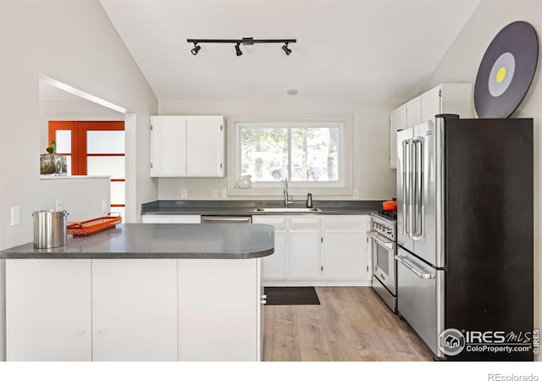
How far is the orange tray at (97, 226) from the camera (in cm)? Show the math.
Edges: (66, 231), (122, 219)
Physical size ≈ 37.5 cm
Apparent size = √((122 − 66)² + (231 − 219)²) = 57 px
Focal length ≈ 370 px
Distance = focal length × physical size / apparent size = 370 × 37.5 / 57 = 243.4 cm
